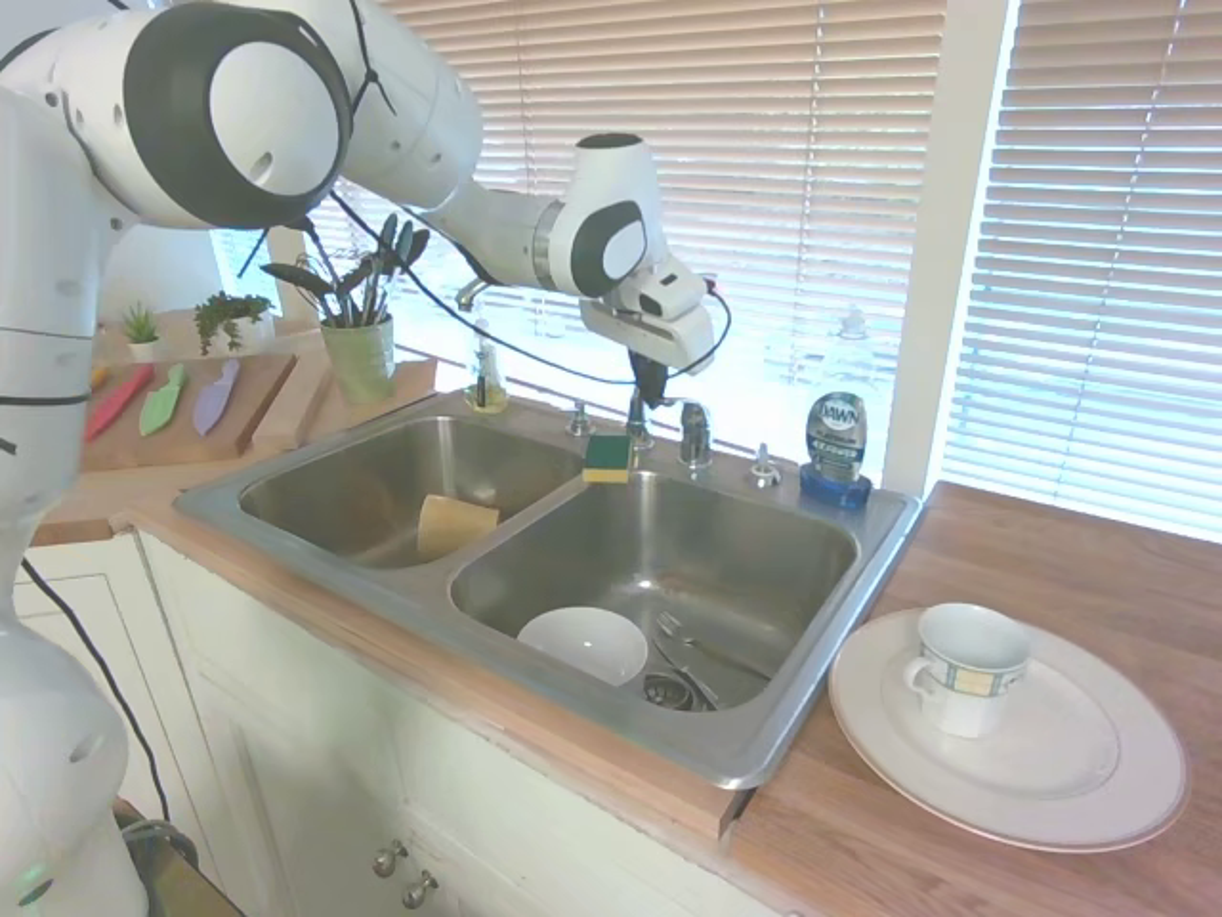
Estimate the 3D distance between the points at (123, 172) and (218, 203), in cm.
5.5
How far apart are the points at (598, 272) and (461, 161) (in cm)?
20.1
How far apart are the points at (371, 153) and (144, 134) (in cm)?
16.6
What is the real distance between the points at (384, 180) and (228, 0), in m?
0.130
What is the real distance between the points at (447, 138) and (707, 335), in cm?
38.7
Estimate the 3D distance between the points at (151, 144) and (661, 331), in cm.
56.3
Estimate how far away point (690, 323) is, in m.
0.806
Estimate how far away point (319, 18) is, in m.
0.425
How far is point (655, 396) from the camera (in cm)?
94.3
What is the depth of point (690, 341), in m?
0.809
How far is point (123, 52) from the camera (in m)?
0.343
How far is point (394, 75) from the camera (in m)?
0.464
